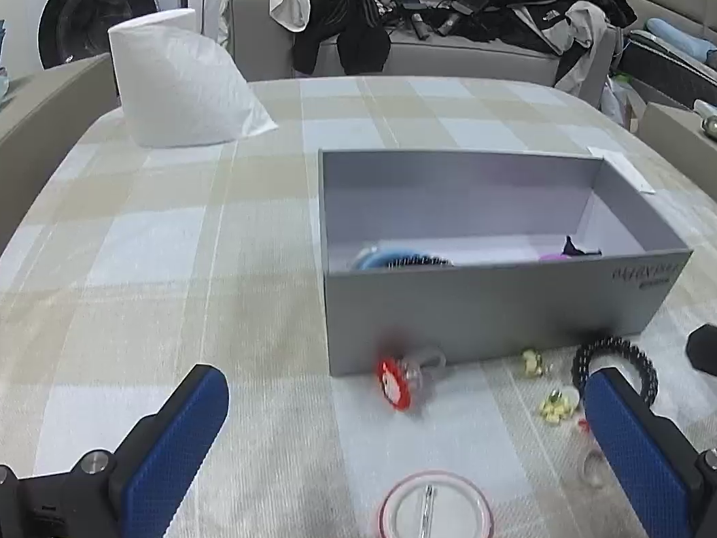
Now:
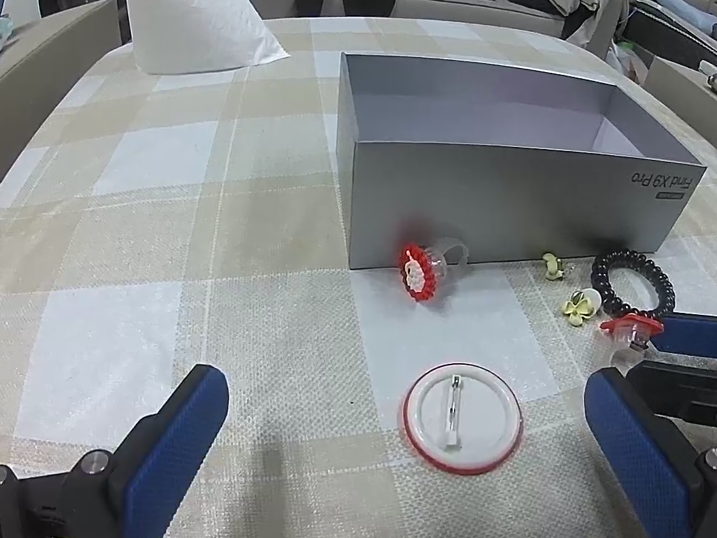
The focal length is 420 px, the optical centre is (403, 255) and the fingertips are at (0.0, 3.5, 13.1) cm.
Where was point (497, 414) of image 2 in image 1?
[469, 520]
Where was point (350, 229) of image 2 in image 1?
[328, 344]
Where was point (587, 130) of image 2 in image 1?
[573, 209]
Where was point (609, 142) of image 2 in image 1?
[595, 223]
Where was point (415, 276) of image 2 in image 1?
[392, 388]
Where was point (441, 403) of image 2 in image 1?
[414, 511]
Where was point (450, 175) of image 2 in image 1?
[424, 294]
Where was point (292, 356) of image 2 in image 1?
[277, 465]
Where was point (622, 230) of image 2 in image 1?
[606, 317]
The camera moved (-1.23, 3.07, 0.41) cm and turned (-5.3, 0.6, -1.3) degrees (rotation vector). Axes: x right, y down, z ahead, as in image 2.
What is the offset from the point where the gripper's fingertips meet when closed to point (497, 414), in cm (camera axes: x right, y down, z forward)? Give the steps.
In image 1: (469, 520)
Lens distortion: too large to triangulate
Depth ≈ 13.9 cm
Right of the camera ≈ 3.4 cm
Down from the camera ≈ 5.7 cm
Offset = (right, down, depth) - fingertips = (3.4, 5.7, 13.9) - (0.0, 3.5, 13.1) = (3.4, 2.2, 0.8) cm
If I closed now, would that point be between the fingertips? no
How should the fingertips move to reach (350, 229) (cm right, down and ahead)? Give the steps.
In image 1: (328, 344)
Lens distortion: small
Without the rotation = (328, 344) rotated by (5.3, -0.6, 1.3) degrees = (323, 302)
Parallax in y = 302 - 229 = 73 px
Pixels from centre = 302 - 255 = 47 px
Depth = (focal length * move down - pixels from centre * move ahead) / parallax = (420 * 3.07 - 47 * 0.41) / 73 = (1289.4 - 19.27) / 73 = 1270.13 / 73 = 17.4 cm
Right of the camera = (x - centre x) * depth / focal length = (350 - 403) * 17.4 / 420 = -2.2 cm
Down from the camera = (y - centre y) * depth / focal length = (229 - 255) * 17.4 / 420 = -1.1 cm
Offset = (right, down, depth) - fingertips = (-2.2, -1.1, 17.4) - (0.0, 3.5, 13.1) = (-2.2, -4.6, 4.3) cm
If I closed now, would that point be between the fingertips? no
